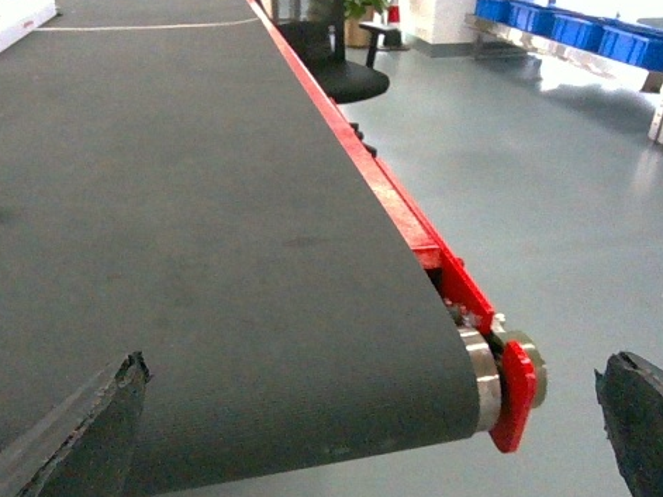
1. Work out how far the surface at (61, 410) is from the black belt seen at (183, 245).
A. 88.5 cm
B. 48.3 cm
B.
2. Work out how far the surface at (120, 403) is from the surface at (292, 64).
A. 180.7 cm
B. 115.3 cm
B.
3. Work out how far the surface at (470, 372) is from the surface at (220, 416).
A. 12.4 cm
B. 19.0 cm
B.
